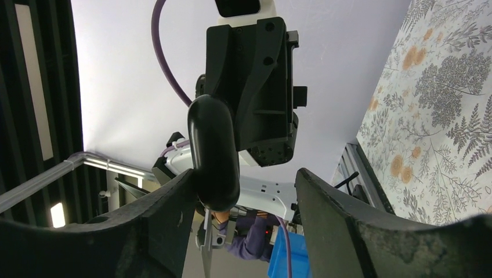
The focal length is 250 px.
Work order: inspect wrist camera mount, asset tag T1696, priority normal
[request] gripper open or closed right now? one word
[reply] Open
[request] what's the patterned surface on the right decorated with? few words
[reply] Grey plants and orange flowers
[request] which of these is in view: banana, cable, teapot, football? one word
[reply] Cable
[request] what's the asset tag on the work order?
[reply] Asset tag T1696
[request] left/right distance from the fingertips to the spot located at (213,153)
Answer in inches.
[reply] 0.6 inches left
